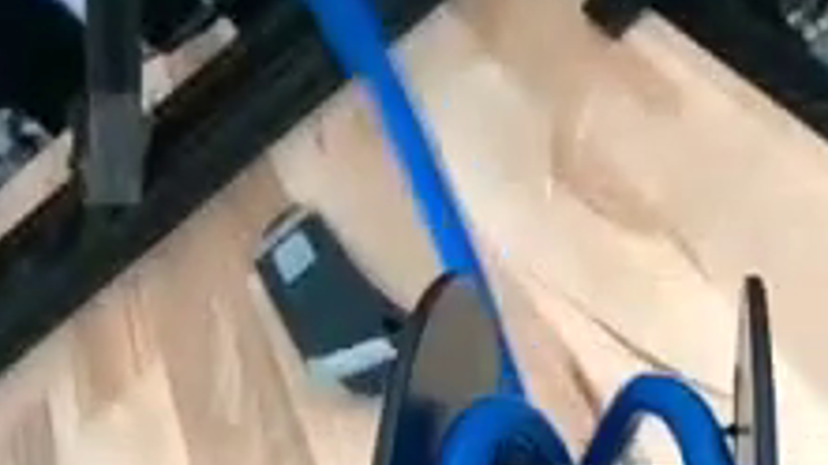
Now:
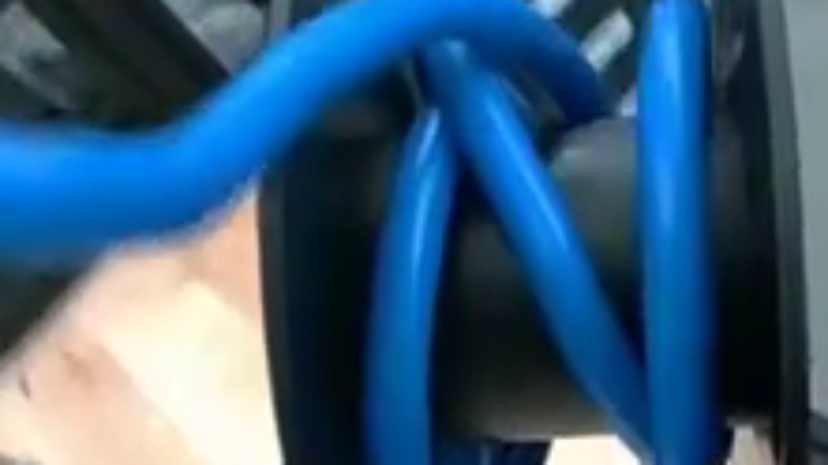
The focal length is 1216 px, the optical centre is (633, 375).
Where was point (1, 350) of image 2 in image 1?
[309, 106]
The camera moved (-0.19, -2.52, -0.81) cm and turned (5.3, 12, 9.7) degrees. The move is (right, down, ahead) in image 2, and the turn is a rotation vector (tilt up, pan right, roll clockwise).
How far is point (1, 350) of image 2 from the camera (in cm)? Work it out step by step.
In image 1: (309, 106)
Lens distortion: small
Without the rotation = (309, 106) rotated by (-5.3, -12, -9.7) degrees = (-12, 289)
Parallax in y = 289 − 350 = -61 px
Pixels from centre = 289 − 375 = -86 px
Depth = (focal length × move down − pixels from centre × move ahead) / parallax = (1216 × (-2.52) − (-86) × (-0.81)) / (-61) = (-3064.32 − 69.66) / (-61) = -3133.98 / (-61) = 51.4 cm
